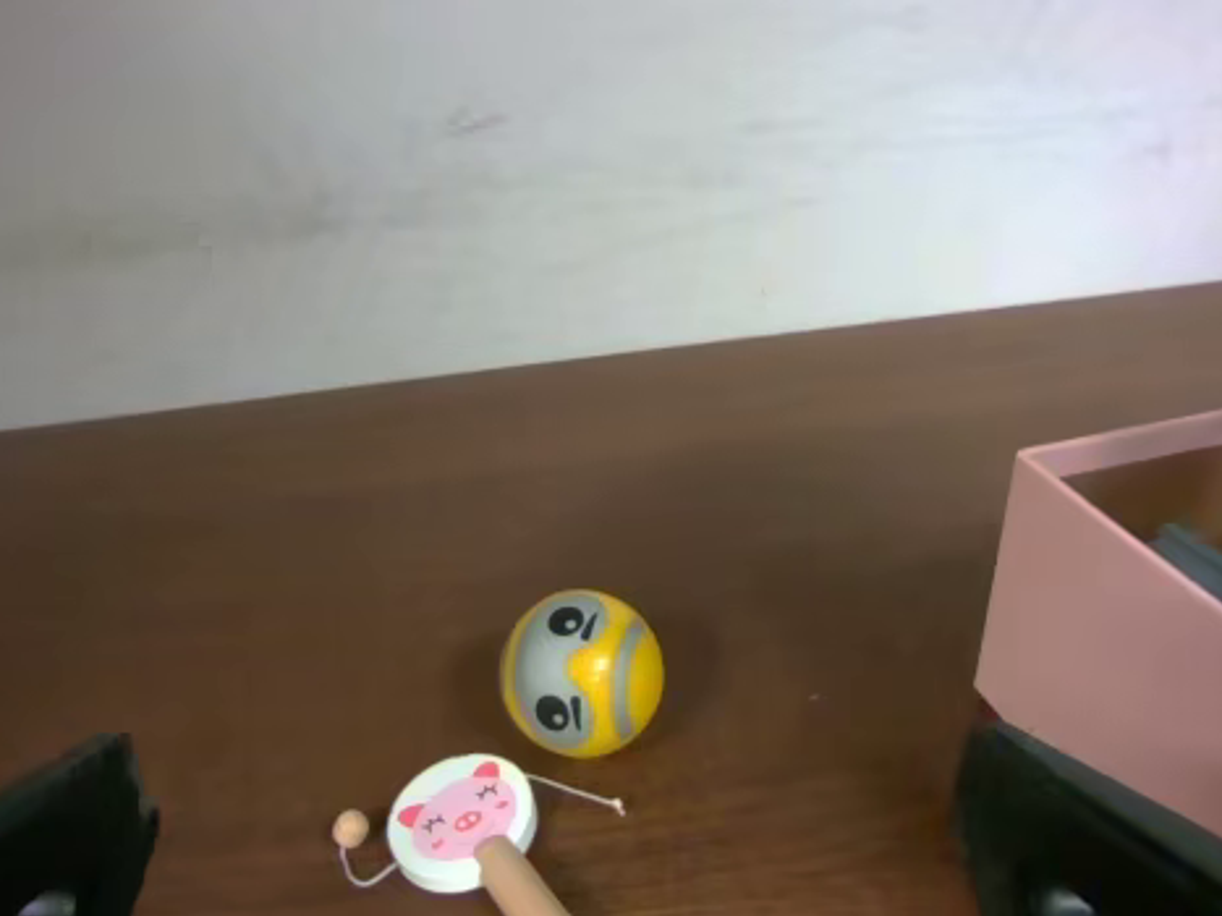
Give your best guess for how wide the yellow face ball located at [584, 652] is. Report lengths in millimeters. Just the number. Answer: 55
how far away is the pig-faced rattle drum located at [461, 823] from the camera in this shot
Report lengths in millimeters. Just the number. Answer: 280
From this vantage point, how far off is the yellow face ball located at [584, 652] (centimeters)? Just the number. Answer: 28.1
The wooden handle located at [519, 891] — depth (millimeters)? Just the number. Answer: 255
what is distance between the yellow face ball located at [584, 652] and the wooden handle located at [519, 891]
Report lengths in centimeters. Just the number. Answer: 7.4
